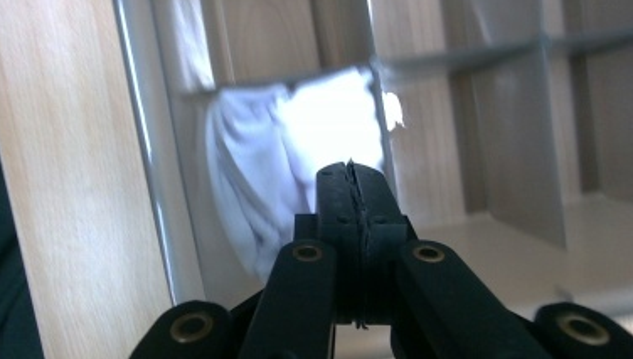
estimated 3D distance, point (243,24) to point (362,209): 116 millimeters
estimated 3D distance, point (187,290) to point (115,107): 91 millimeters
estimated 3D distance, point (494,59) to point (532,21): 43 millimeters
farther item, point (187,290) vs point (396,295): point (187,290)
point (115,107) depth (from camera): 162 millimeters
